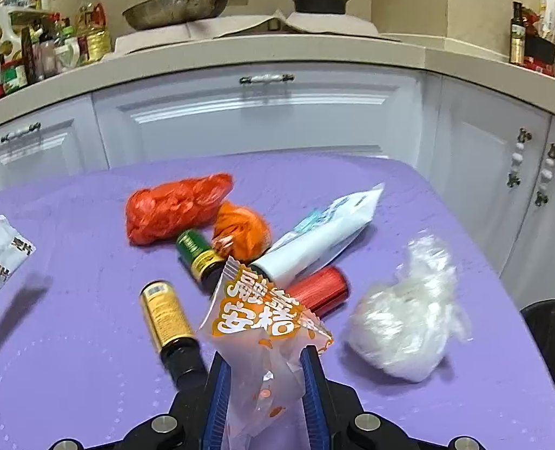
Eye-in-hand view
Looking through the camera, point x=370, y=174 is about 14.7 in away.
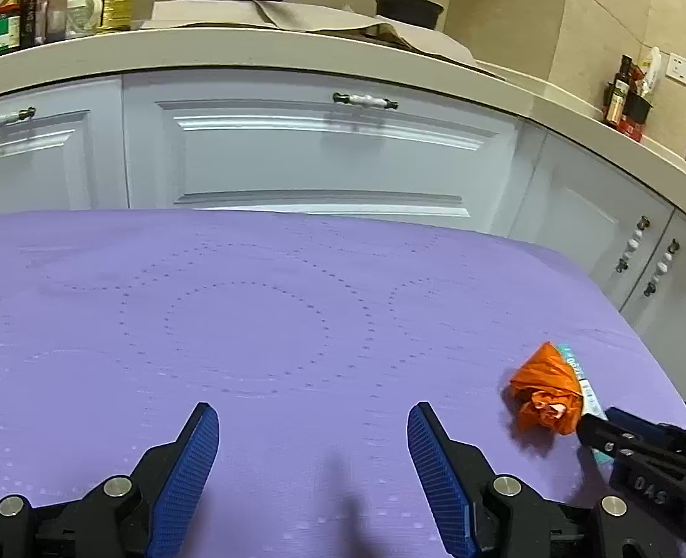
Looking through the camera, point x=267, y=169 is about 25.0 in away.
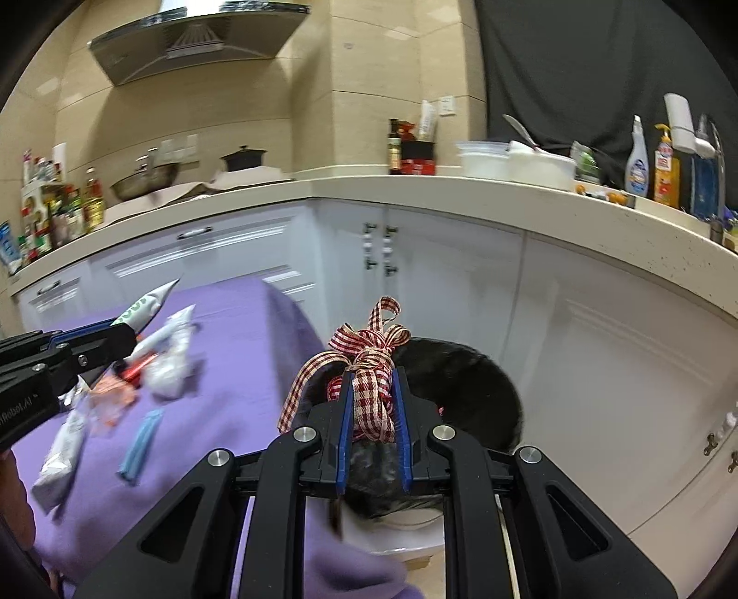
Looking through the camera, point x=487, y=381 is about 14.7 in away.
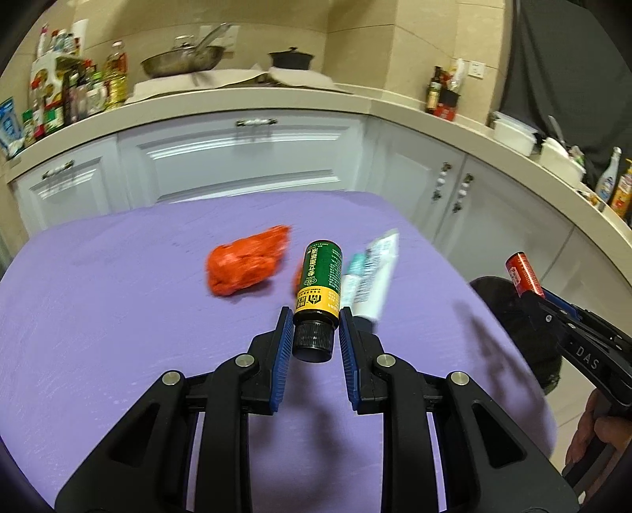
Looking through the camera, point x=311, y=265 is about 5.3 in away.
